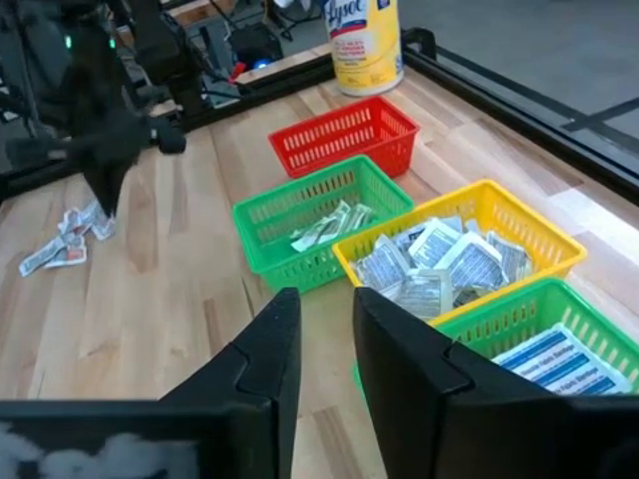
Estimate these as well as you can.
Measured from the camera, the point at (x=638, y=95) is 189 cm away.
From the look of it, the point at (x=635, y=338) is 31 cm from the camera.
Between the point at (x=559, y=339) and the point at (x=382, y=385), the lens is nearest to the point at (x=382, y=385).
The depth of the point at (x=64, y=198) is 64 cm.
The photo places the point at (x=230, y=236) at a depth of 48 cm.
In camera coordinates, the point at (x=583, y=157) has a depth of 44 cm.
